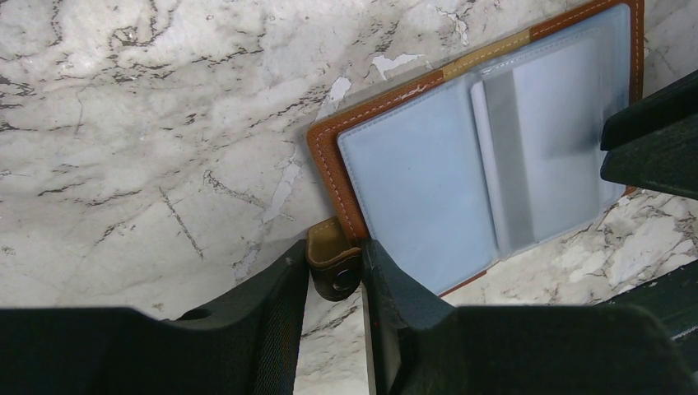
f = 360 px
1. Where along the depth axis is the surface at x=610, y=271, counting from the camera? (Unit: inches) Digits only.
8.7
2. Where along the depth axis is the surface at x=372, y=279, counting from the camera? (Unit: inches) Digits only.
3.9
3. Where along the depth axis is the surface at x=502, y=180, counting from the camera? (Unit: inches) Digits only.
6.2
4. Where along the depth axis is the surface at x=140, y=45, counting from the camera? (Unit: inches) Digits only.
4.3
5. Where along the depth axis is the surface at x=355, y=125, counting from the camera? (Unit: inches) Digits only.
5.1
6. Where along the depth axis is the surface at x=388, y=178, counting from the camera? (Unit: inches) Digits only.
5.5
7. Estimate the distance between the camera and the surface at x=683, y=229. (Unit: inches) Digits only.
9.0
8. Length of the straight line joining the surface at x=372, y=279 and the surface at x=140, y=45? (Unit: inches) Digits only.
4.0
